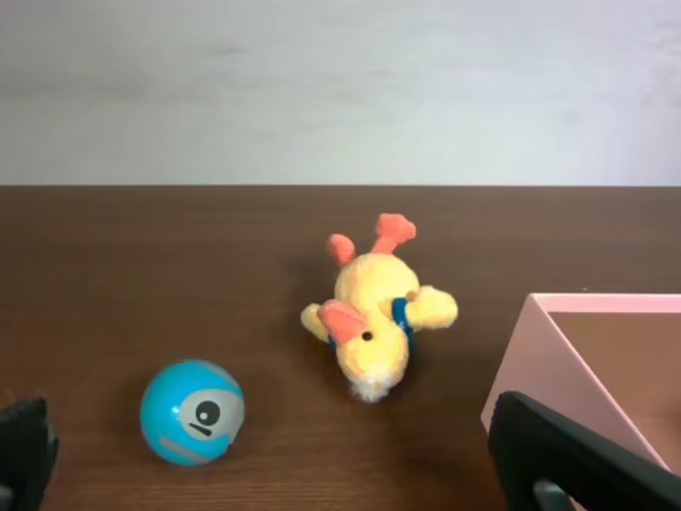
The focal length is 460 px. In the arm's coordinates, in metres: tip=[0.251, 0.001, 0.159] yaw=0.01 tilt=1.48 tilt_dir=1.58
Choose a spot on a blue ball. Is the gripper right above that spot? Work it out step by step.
Blue ball: at (192, 409)
Where the gripper would land: below the picture
Offset right in the picture ≈ -0.041 m
Offset up in the picture ≈ 0.099 m
Picture right, in the arm's axes = (cos(yaw), sin(yaw)) = (cos(0.01), sin(0.01)) = (1.000, 0.010)
Picture up, in the arm's axes = (-sin(yaw), cos(yaw)) = (-0.010, 1.000)
Move = offset right · picture right + offset up · picture up = -0.041 · (1.000, 0.010) + 0.099 · (-0.010, 1.000) = (-0.042, 0.099) m
New position = tip + move = (0.251, 0.001) + (-0.042, 0.099) = (0.209, 0.100) m
Distance to move = √((-0.042)² + 0.099²) = 0.108 m
Lined up (within 0.02 m)? 0.108 ≥ 0.02, so no
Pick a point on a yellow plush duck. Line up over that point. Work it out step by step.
Yellow plush duck: at (383, 307)
Where the gripper would land: below the picture
Offset right in the picture ≈ 0.079 m
Offset up in the picture ≈ 0.197 m
Picture right, in the arm's axes = (cos(yaw), sin(yaw)) = (cos(0.01), sin(0.01)) = (1.000, 0.010)
Picture up, in the arm's axes = (-sin(yaw), cos(yaw)) = (-0.010, 1.000)
Move = offset right · picture right + offset up · picture up = 0.079 · (1.000, 0.010) + 0.197 · (-0.010, 1.000) = (0.077, 0.198) m
New position = tip + move = (0.251, 0.001) + (0.077, 0.198) = (0.328, 0.199) m
Distance to move = √(0.077² + 0.198²) = 0.212 m
Lined up to begin with (within 0.02 m)? 0.212 ≥ 0.02, so no
